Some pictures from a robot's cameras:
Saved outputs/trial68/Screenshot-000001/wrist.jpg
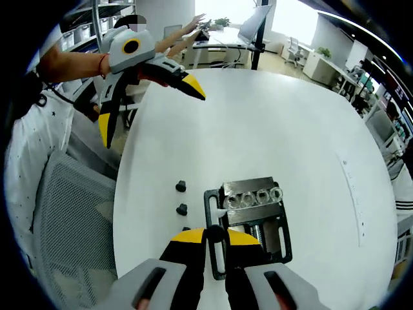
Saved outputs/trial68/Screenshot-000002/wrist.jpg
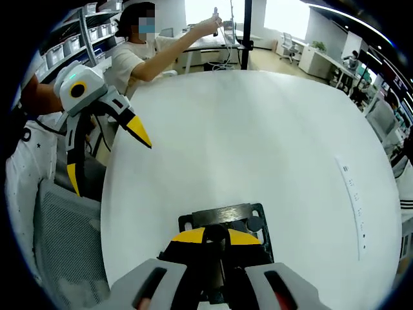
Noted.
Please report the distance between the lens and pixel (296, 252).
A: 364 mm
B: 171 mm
B
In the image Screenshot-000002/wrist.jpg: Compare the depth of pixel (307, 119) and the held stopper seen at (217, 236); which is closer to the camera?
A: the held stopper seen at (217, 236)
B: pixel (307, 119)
A
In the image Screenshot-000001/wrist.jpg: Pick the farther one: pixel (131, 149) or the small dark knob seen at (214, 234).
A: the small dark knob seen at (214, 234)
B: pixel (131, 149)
B
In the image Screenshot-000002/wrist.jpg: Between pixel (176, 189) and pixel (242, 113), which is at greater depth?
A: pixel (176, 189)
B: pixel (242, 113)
B
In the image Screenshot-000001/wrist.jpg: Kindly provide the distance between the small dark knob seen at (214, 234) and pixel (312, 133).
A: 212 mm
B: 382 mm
B
